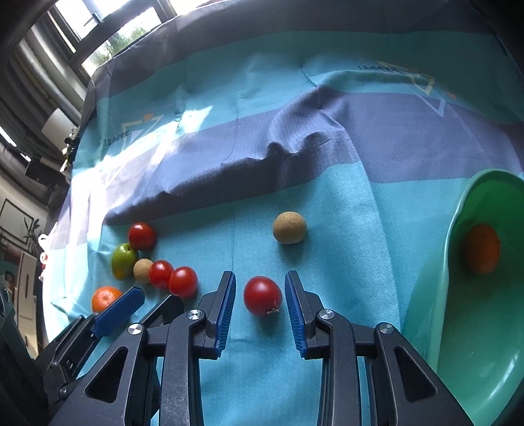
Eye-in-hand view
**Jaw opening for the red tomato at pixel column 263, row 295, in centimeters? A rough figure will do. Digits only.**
3

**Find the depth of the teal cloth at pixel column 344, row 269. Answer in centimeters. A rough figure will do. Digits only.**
12

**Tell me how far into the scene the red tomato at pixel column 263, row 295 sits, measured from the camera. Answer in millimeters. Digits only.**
130

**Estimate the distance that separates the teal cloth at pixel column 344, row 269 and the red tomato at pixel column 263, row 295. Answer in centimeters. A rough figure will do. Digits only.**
6

